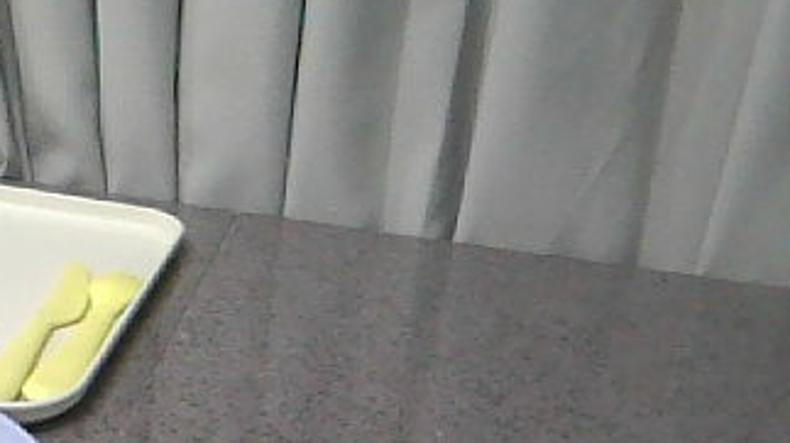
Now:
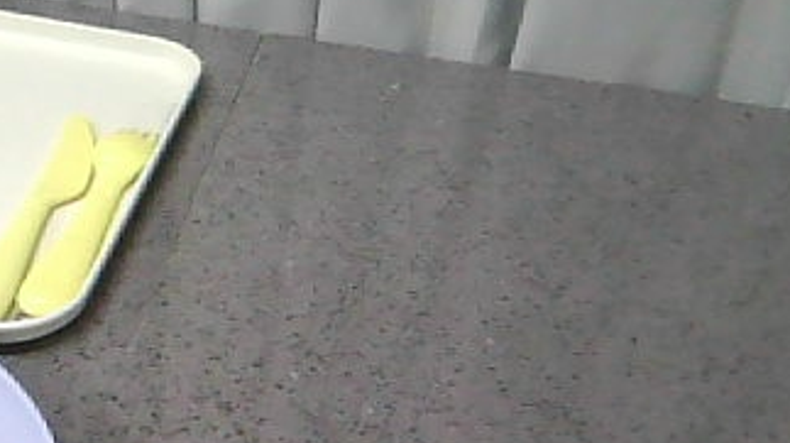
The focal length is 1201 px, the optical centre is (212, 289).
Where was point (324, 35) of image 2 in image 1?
[290, 213]
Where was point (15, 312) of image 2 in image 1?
[22, 398]
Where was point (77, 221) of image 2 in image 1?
[75, 337]
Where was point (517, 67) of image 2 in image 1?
[459, 240]
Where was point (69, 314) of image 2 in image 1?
[69, 400]
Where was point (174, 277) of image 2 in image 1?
[161, 383]
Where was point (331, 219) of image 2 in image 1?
[298, 344]
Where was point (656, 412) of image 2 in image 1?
out of view
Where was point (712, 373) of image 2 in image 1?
out of view
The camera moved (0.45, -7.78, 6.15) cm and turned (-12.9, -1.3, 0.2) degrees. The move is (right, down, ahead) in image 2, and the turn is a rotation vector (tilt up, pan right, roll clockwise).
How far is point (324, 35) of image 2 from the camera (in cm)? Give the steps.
In image 1: (290, 213)
Lens distortion: small
Without the rotation = (290, 213) rotated by (12.9, 1.3, -0.2) degrees = (321, -68)
Shift in y = -68 − 35 = -103 px
Pixels from centre = -68 − 289 = -357 px
Depth = (focal length × move down − pixels from centre × move ahead) ÷ shift = (1201 × (-7.78) − (-357) × 6.15) ÷ (-103) = (-9343.78 − (-2195.55)) ÷ (-103) = -7148.23 ÷ (-103) = 69.4 cm
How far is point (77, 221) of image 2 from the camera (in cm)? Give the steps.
In image 1: (75, 337)
Lens distortion: small
Without the rotation = (75, 337) rotated by (12.9, 1.3, -0.2) degrees = (100, 65)
Shift in y = 65 − 221 = -156 px
Pixels from centre = 65 − 289 = -224 px
Depth = (focal length × move down − pixels from centre × move ahead) ÷ shift = (1201 × (-7.78) − (-224) × 6.15) ÷ (-156) = (-9343.78 − (-1377.6)) ÷ (-156) = -7966.18 ÷ (-156) = 51.1 cm
